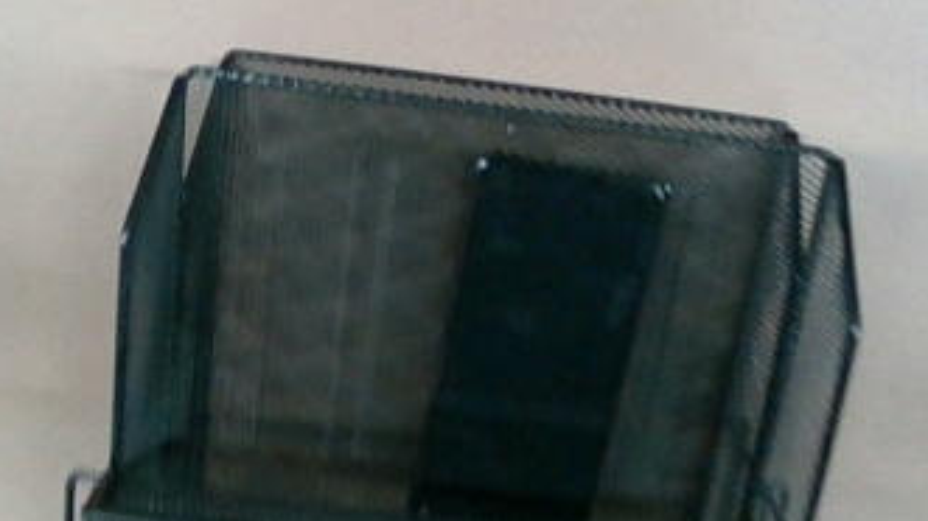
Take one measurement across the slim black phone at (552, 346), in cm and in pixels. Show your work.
Real size ≈ 8.2 cm
Endpoints: (445, 325), (627, 362)
Size in pixels = √((627 - 445)² + (362 - 325)²) = 186 px
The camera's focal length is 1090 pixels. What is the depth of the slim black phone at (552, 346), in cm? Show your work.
Distance from the camera = focal length · real size / size in pixels = 1090 · 8.2 / 186 = 48.1 cm
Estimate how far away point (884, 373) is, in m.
0.476
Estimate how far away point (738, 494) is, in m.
0.449
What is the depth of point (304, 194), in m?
0.470
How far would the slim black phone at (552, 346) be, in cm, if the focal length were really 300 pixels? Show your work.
Distance from the camera = focal length · real size / size in pixels = 300 · 8.2 / 186 = 13.2 cm
